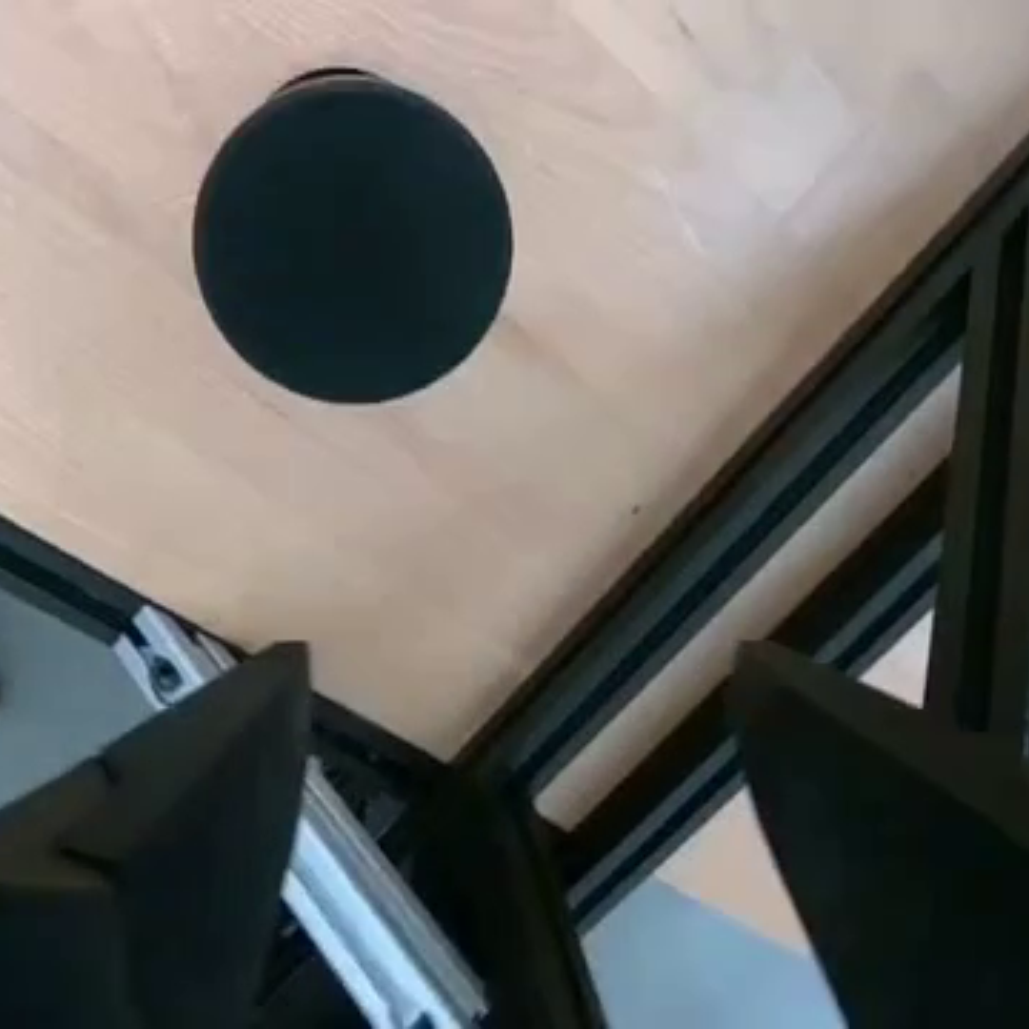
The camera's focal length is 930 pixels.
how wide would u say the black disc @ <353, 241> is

Approx. 47 millimetres

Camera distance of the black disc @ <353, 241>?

Approx. 136 millimetres

